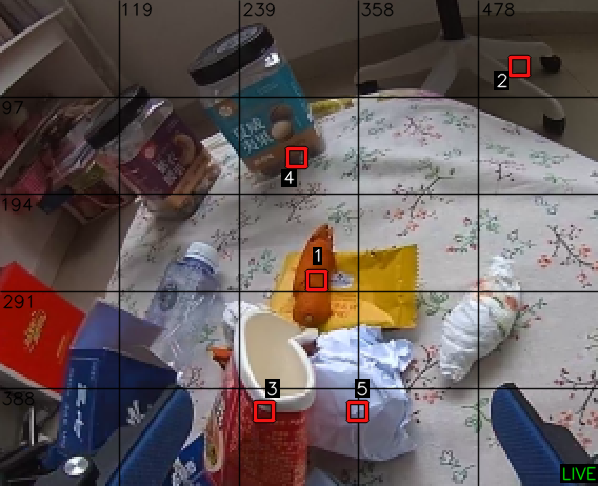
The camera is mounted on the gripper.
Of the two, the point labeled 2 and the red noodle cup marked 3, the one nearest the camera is the red noodle cup marked 3.
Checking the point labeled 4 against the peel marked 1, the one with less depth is the peel marked 1.
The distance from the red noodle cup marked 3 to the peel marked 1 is 6.2 inches.
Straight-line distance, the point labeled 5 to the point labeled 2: 41.4 inches.
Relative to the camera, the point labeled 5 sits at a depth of 6.5 inches.
